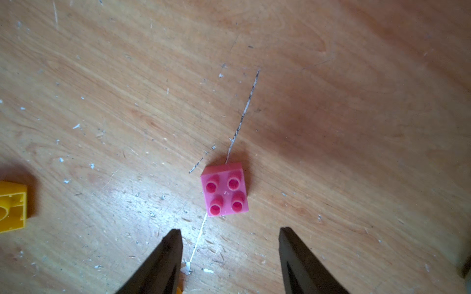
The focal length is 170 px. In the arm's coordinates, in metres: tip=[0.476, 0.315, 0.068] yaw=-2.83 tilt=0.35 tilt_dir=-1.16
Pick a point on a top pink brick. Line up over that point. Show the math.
Top pink brick: at (223, 182)
Going straight down, the gripper lands at: (232, 211)
Offset right in the image ≈ -0.008 m
Offset up in the image ≈ 0.020 m
Image right, in the arm's axes = (cos(yaw), sin(yaw)) = (cos(-2.83), sin(-2.83)) = (-0.952, -0.307)
Image up, in the arm's axes = (-sin(yaw), cos(yaw)) = (0.307, -0.952)
Move = offset right × image right + offset up × image up = -0.008 × (-0.952, -0.307) + 0.020 × (0.307, -0.952) = (0.014, -0.017) m
Target = tip + move = (0.476, 0.315) + (0.014, -0.017) = (0.490, 0.298) m
Length of the move = √(0.014² + (-0.017)²) = 0.022 m
Lined up to begin with (within 0.02 m)? 0.022 ≥ 0.02, so no
